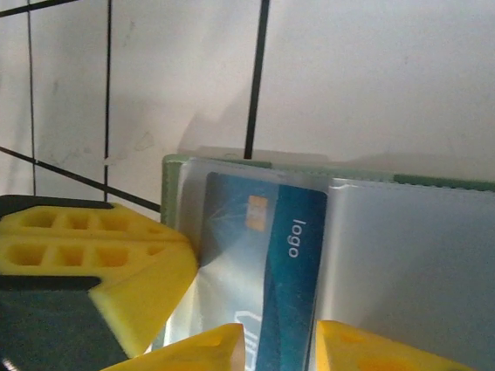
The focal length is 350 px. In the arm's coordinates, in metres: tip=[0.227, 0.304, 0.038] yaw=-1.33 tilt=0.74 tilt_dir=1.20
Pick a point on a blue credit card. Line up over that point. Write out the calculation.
Blue credit card: at (263, 253)
Where the gripper would land: (307, 323)
Offset right in the image ≈ -0.016 m
Offset up in the image ≈ 0.019 m
Image right, in the arm's axes = (cos(yaw), sin(yaw)) = (cos(-1.33), sin(-1.33)) = (0.238, -0.971)
Image up, in the arm's axes = (-sin(yaw), cos(yaw)) = (0.971, 0.238)
Move = offset right × image right + offset up × image up = -0.016 × (0.238, -0.971) + 0.019 × (0.971, 0.238) = (0.015, 0.020) m
Target = tip + move = (0.227, 0.304) + (0.015, 0.020) = (0.242, 0.324) m
Length of the move = √(0.015² + 0.020²) = 0.025 m
Lined up before moving (within 0.02 m)? 0.025 ≥ 0.02, so no
